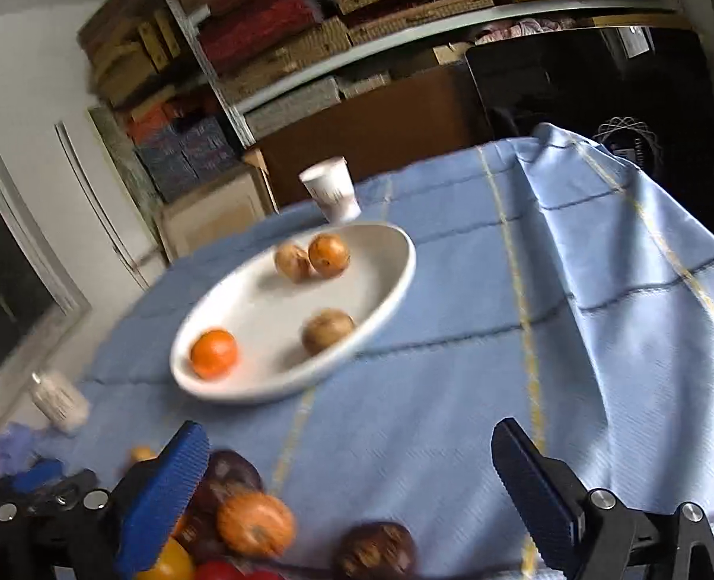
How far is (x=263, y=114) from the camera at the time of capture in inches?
52.87

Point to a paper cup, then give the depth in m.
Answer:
[332,194], 0.524 m

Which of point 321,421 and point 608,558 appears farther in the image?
point 321,421

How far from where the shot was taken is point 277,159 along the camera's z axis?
1384 millimetres

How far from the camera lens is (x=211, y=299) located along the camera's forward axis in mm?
412

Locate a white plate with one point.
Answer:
(397, 286)

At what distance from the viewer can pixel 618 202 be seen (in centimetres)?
29.2

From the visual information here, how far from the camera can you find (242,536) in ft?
0.492

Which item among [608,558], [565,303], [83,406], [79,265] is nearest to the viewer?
[608,558]

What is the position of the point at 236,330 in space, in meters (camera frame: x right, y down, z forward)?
(-0.133, 0.043, 0.388)

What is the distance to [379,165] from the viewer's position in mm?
1312

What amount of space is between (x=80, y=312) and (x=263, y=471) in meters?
1.513

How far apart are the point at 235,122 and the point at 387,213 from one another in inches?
45.88

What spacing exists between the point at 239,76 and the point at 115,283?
103.5 centimetres

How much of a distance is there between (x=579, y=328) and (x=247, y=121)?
150.4cm

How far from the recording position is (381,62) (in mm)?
1230

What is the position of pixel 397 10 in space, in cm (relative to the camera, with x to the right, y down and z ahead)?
(14.4, -99.1, 100.3)

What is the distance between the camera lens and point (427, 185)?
541mm

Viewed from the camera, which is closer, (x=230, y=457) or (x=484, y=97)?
(x=230, y=457)
